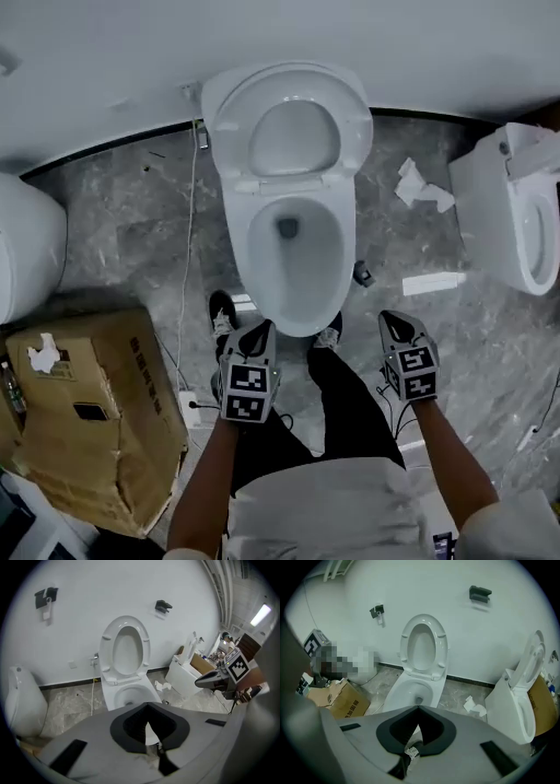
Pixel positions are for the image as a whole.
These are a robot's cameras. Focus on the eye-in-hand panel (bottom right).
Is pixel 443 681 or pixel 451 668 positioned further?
pixel 451 668

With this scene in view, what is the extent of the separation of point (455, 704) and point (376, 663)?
182.2 centimetres

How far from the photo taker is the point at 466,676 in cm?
81.8

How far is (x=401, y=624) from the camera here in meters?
0.680

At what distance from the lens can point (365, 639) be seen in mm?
1087

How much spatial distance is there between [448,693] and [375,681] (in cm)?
124.8

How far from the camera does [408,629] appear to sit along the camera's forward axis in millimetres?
402

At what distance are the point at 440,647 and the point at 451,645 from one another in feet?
1.235

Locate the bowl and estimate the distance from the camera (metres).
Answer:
[407, 687], 0.587 metres

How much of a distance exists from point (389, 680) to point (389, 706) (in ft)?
2.559

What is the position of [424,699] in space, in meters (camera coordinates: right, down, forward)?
(0.042, 0.276, 0.610)

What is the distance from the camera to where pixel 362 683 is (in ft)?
3.391

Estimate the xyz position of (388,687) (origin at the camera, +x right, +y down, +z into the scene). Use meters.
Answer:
(-0.502, 0.251, 0.981)

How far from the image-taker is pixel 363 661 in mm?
898

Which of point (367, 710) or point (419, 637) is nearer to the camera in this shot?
point (419, 637)

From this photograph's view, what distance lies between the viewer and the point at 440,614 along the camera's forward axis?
48.8 centimetres

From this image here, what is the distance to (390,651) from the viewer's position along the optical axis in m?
1.062
